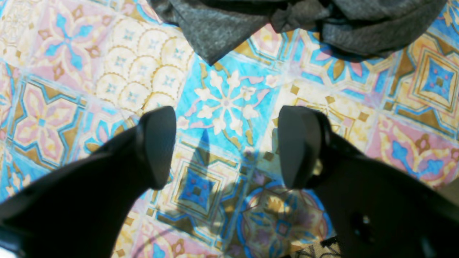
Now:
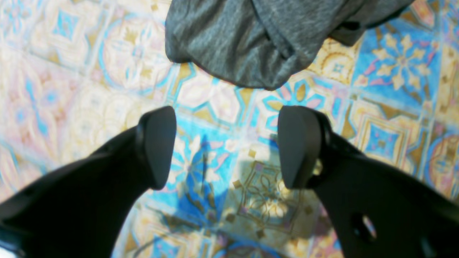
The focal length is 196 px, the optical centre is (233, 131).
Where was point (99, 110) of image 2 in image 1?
[134, 44]
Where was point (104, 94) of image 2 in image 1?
[138, 28]
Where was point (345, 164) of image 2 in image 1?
on the gripper
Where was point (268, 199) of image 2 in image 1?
hidden
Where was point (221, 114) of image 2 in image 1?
[262, 47]
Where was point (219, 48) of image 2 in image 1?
out of view
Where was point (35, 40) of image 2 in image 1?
out of view
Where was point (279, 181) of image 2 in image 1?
hidden
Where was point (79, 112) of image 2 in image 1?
[114, 46]
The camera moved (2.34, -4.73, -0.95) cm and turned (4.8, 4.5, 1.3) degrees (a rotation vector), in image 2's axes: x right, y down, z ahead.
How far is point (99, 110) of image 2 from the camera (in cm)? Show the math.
Same point in image 1: (134, 44)
Lens distortion: small
With the camera's turn undone = (134, 44) rotated by (-4.8, -4.5, -1.3) degrees = (116, 62)
Parallax in y = 62 - 110 = -48 px
Pixels from centre = 62 - 131 = -69 px
Depth = (focal length * move down - pixels from centre * move ahead) / parallax = (196 * (-4.73) - (-69) * (-0.95)) / (-48) = (-927.08 - 65.55) / (-48) = -992.63 / (-48) = 20.7 cm
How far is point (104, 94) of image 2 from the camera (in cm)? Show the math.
Same point in image 1: (138, 28)
Lens distortion: small
With the camera's turn undone = (138, 28) rotated by (-4.8, -4.5, -1.3) degrees = (120, 47)
Parallax in y = 47 - 94 = -47 px
Pixels from centre = 47 - 131 = -84 px
Depth = (focal length * move down - pixels from centre * move ahead) / parallax = (196 * (-4.73) - (-84) * (-0.95)) / (-47) = (-927.08 - 79.8) / (-47) = -1006.88 / (-47) = 21.4 cm
